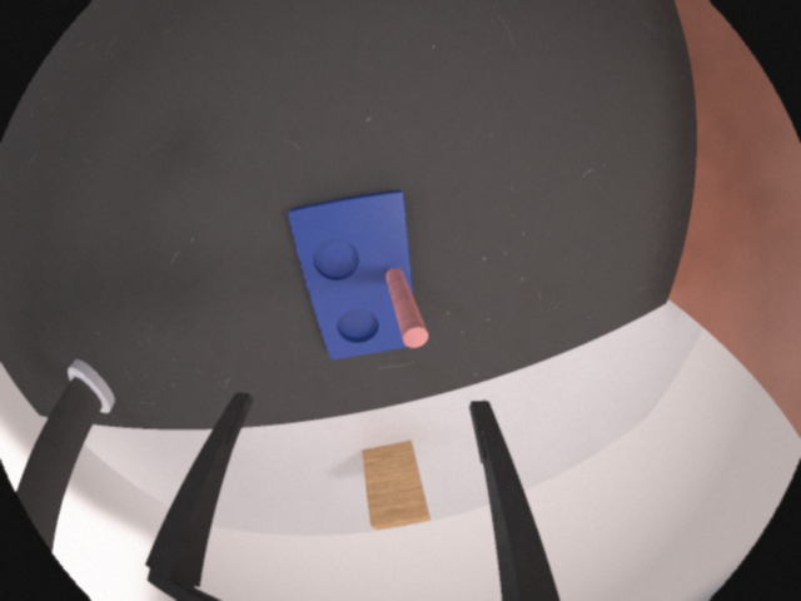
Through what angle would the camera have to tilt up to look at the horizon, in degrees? 58°.
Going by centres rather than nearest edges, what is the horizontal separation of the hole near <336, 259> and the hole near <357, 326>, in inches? 2 inches.
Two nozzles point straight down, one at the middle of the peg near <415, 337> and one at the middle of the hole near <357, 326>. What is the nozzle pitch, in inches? 2 inches.
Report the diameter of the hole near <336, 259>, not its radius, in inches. 1 inch.
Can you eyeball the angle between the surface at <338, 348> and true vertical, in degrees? 90°.
